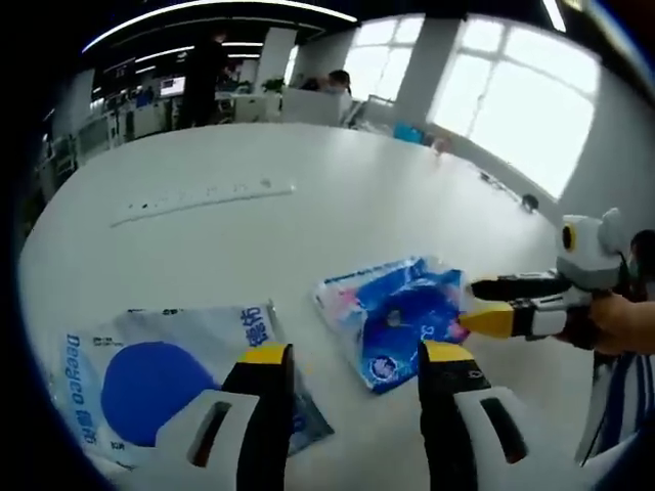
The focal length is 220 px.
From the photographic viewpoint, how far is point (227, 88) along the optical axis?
10.087 feet

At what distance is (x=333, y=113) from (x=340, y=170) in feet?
4.005

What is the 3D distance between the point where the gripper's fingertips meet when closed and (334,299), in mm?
42

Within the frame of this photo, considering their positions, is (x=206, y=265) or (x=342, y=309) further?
(x=206, y=265)

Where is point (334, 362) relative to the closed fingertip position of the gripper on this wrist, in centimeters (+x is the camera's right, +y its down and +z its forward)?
(-0.8, 3.0, 1.9)

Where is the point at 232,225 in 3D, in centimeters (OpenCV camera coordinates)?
(-13.4, -3.1, 22.2)

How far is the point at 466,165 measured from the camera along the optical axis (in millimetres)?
1141

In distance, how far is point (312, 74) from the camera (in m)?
3.718

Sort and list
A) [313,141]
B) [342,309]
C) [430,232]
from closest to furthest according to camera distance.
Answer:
[342,309]
[430,232]
[313,141]

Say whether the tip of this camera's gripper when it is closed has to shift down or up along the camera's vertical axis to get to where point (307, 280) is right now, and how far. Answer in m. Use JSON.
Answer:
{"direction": "up", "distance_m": 0.025}

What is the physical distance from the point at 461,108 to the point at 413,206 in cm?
228.3

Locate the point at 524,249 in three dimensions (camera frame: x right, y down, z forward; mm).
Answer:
(445, -9, 419)

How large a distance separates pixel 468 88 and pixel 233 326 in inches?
105.46

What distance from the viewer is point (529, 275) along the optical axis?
0.187 m

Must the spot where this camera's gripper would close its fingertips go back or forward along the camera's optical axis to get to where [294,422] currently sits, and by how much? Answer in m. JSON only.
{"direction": "back", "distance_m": 0.031}

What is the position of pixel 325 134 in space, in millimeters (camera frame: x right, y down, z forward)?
(-82, -417, 684)

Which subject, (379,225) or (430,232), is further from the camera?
(430,232)

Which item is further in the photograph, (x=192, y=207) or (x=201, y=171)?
(x=201, y=171)

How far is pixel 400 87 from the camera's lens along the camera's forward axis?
2.219 meters

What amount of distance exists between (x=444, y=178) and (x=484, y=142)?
1.727 meters

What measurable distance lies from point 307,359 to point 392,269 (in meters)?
0.130

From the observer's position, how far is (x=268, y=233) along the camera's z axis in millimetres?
229

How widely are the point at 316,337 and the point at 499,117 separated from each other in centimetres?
242.0

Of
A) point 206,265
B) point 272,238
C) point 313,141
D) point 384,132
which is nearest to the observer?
point 206,265

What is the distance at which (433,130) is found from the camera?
2086 mm

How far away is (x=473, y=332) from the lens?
0.630 ft

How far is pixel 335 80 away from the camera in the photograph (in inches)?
59.62
